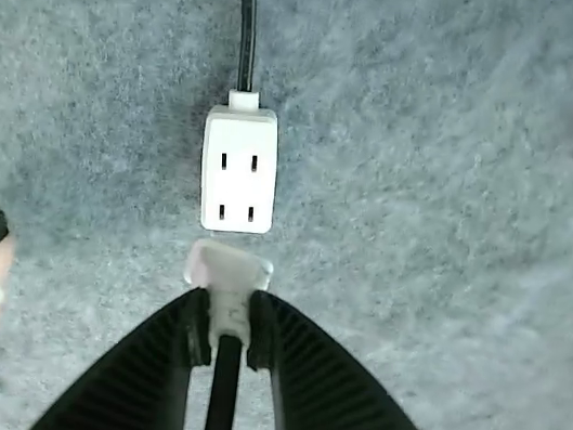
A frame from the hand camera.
Question: Is the outlet block more than 5.9 cm wide, edge to edge? Format: JSON
Answer: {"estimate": false}

Question: Need depth of the outlet block from the camera. (in centimeters) Format: JSON
Answer: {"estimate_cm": 19.8}

Question: How long is the outlet block from one end to the other (centimeters)? Format: JSON
Answer: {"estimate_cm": 5.7}

